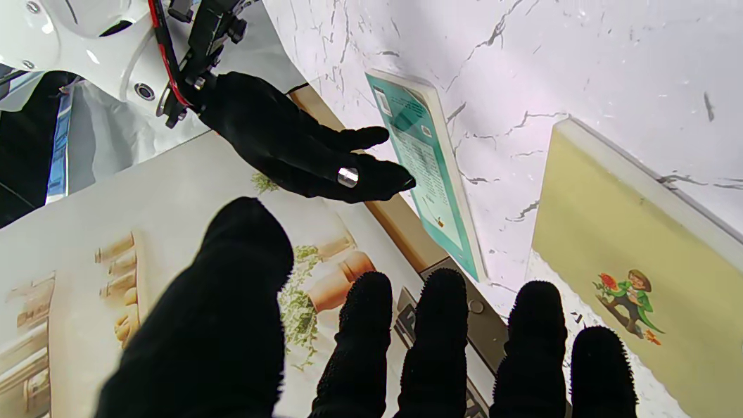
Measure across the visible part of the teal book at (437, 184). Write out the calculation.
Physical size ≈ 22.2 cm
Endpoints: (398, 77), (473, 278)
Apparent size = √((473 − 398)² + (278 − 77)²) = 215 px
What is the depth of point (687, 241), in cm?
14.7
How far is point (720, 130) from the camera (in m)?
0.123
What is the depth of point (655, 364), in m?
0.205
